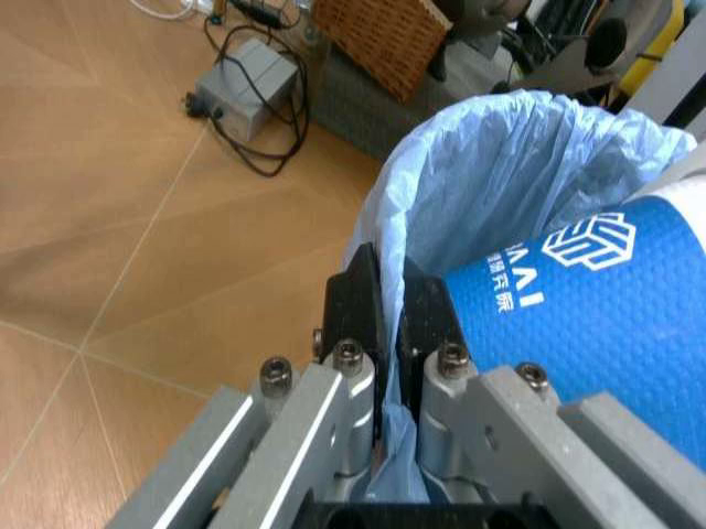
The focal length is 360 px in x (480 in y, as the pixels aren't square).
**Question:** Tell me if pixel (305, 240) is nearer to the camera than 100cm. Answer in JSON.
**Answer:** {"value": true}

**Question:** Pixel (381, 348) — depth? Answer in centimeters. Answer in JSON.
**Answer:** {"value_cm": 9.5}

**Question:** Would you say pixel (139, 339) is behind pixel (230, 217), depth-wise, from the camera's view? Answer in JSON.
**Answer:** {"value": false}

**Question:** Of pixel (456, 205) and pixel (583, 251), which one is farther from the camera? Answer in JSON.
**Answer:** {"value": "pixel (456, 205)"}

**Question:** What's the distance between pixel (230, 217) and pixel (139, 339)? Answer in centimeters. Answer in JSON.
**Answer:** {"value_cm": 22.6}

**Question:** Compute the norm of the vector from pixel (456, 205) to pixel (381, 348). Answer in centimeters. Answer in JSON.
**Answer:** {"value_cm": 10.3}

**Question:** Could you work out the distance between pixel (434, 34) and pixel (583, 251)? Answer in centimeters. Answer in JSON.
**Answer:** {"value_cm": 78.3}

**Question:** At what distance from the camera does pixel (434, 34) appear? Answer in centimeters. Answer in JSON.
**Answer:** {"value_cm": 79.7}

